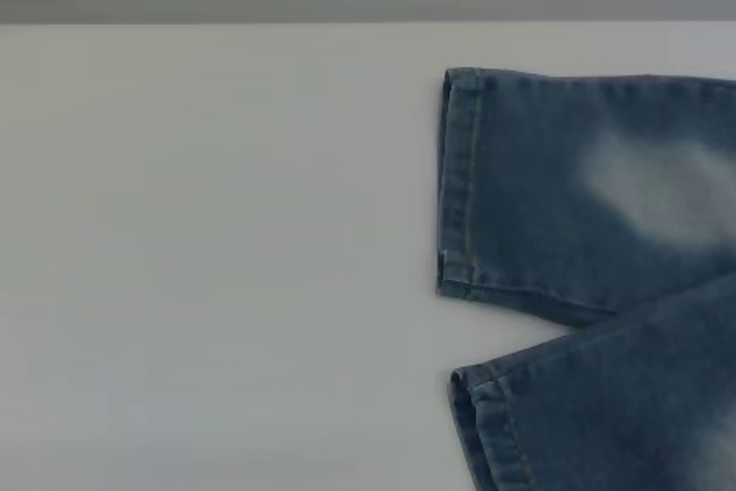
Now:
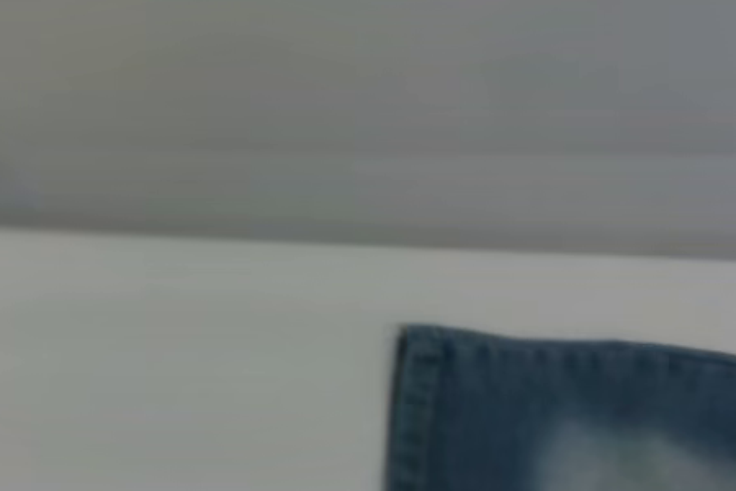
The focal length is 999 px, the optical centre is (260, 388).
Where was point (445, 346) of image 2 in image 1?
[487, 80]
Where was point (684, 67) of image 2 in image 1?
out of view
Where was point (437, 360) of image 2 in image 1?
[480, 92]
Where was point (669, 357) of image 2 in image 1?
[701, 84]
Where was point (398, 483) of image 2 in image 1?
[451, 187]
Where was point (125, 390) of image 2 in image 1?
[193, 134]
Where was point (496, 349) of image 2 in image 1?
[536, 85]
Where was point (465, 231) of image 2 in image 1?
[500, 24]
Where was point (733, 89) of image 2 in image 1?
out of view
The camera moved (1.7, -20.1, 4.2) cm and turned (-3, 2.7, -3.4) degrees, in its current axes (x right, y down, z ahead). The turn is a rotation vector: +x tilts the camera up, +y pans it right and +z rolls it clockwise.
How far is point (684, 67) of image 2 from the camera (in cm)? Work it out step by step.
In image 1: out of view, so can't triangulate
Depth ≈ 62.8 cm
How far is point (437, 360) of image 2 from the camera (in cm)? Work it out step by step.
In image 1: (480, 92)
Lens distortion: small
With the camera's turn undone = (480, 92) rotated by (3, -2.7, 3.4) degrees = (453, 50)
Parallax in y = 50 − 360 = -310 px
Pixels from centre = 50 − 388 = -338 px
Depth = (focal length × move down − pixels from centre × move ahead) ÷ parallax = (999 × (-20.1) − (-338) × 4.2) ÷ (-310) = (-20079.9 − (-1419.6)) ÷ (-310) = -18660.3 ÷ (-310) = 60.2 cm
